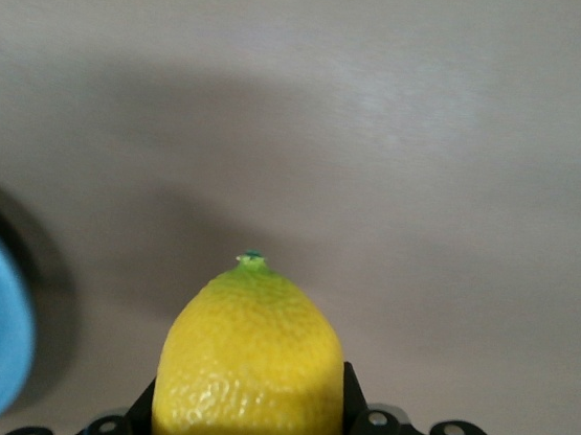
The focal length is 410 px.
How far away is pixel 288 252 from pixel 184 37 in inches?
5.42

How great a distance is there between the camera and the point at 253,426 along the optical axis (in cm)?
9.5

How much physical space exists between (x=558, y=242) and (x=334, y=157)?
152mm

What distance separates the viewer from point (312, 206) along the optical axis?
0.248 metres

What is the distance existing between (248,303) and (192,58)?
16.6 centimetres

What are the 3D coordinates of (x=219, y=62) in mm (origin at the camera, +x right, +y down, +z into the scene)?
(-40, -86, 227)

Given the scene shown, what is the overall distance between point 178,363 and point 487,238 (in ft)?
0.701

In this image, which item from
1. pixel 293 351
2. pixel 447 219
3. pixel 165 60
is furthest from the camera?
pixel 447 219

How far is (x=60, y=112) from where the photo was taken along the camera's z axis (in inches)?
9.16

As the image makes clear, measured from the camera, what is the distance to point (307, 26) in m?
0.222

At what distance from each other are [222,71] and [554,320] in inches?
10.44

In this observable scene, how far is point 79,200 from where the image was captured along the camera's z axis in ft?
0.807

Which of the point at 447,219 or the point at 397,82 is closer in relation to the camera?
the point at 397,82

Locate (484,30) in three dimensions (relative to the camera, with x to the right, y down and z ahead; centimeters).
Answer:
(10.5, -10.2, 22.3)

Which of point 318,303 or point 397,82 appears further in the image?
point 318,303

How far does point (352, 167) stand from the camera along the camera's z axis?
0.795ft

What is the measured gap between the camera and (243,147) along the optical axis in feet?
0.783

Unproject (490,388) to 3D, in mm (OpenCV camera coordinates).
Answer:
(141, 121, 283)

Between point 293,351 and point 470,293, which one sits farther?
point 470,293

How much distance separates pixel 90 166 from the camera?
0.241 m

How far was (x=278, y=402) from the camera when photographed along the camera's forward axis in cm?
9.8

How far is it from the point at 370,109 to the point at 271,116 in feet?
0.185

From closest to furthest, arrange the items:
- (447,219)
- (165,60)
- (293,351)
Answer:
(293,351) → (165,60) → (447,219)
